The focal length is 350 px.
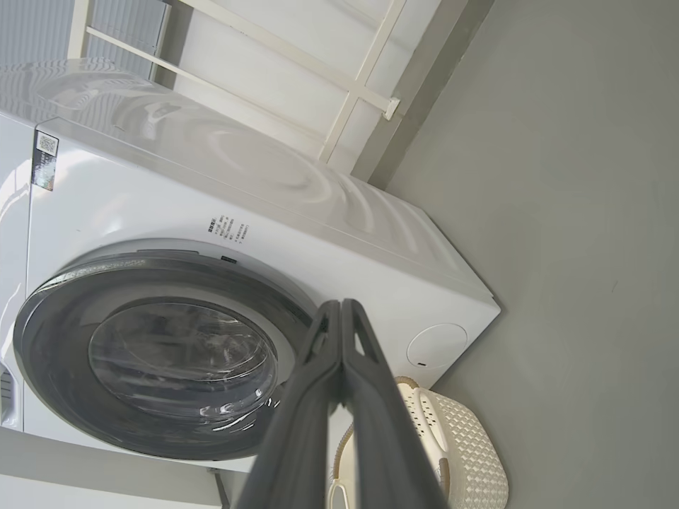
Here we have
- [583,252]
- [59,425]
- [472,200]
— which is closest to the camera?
[583,252]

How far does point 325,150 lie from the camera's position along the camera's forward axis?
1.058m

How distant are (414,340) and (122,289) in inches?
16.50

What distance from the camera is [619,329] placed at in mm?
402

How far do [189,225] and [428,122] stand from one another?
871 mm

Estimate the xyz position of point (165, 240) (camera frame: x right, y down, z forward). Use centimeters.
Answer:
(-20.8, -1.6, 40.7)

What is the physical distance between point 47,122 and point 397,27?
971mm

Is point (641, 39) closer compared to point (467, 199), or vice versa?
point (641, 39)

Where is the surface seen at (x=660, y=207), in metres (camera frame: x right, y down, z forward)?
(0.378, -0.055, 0.406)

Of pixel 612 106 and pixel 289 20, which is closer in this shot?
pixel 612 106

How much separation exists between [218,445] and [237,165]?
18.95 inches

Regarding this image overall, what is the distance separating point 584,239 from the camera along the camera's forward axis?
0.481 metres

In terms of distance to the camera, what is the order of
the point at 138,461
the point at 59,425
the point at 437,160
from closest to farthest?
the point at 59,425, the point at 437,160, the point at 138,461

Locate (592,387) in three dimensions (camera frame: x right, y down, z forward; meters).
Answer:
(0.297, 0.156, 0.408)

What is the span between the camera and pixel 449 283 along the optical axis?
519 millimetres

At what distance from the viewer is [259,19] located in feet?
3.058

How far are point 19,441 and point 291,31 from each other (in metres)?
1.883

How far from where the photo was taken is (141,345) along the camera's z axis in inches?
20.32

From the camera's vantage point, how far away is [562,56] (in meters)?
0.640

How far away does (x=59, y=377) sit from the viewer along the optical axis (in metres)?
0.473

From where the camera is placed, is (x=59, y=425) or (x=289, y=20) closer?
(x=59, y=425)

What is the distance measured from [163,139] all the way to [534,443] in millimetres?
623

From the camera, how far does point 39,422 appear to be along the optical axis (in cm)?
54.1
